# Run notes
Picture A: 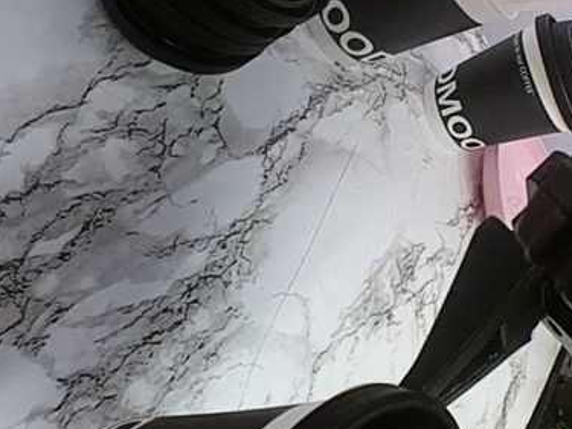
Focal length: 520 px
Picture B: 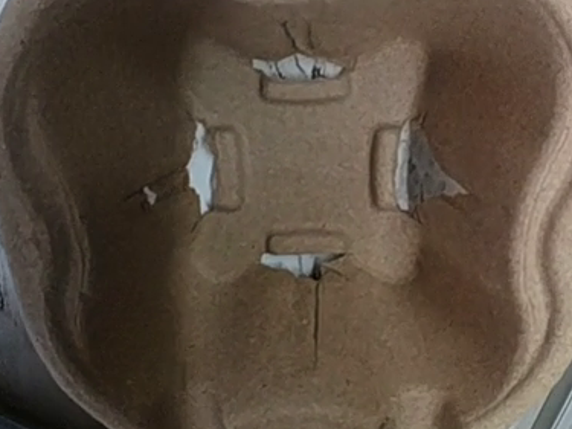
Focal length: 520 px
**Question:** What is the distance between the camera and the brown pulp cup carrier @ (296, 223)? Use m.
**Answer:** 0.121 m

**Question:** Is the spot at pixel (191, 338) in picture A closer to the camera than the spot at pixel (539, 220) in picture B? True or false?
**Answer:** false

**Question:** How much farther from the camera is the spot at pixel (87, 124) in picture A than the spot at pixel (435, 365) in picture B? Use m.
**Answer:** 0.088 m

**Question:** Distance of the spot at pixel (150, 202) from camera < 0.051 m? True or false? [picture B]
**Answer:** false

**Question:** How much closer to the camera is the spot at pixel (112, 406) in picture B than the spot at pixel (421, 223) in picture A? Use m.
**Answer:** 0.249 m

